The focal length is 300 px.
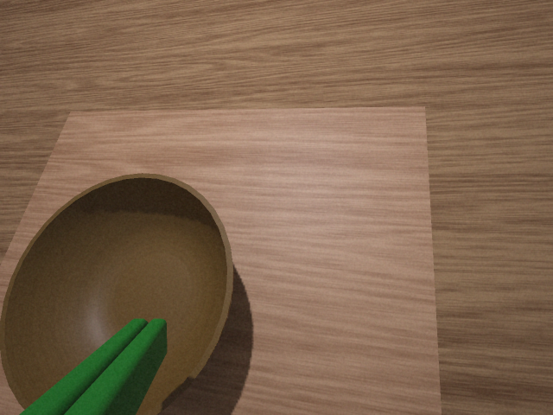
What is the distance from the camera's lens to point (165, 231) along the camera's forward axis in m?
0.199

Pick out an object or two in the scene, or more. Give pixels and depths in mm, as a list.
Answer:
- bowl (117, 281): 196 mm

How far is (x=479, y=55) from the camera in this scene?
8.48 inches

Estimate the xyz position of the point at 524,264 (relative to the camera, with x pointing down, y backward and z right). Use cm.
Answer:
(3.0, -16.1, 13.3)

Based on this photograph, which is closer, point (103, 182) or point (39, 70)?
point (103, 182)

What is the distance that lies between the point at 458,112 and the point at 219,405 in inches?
9.18

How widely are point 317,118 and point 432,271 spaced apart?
0.127 metres

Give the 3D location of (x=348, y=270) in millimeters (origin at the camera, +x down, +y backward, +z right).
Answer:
(37, -176, 42)

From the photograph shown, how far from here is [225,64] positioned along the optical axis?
25.9 centimetres

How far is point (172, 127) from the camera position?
242 millimetres

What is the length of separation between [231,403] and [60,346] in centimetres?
10.2

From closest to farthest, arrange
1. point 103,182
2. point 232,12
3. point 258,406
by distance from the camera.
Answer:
point 258,406, point 103,182, point 232,12

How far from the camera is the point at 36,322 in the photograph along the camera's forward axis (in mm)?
169

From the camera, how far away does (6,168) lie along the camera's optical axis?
0.260 m

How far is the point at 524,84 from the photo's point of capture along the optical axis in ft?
0.659

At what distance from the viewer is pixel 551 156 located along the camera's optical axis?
0.590 feet

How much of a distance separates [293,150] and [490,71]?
148mm

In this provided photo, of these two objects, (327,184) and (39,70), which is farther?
(39,70)
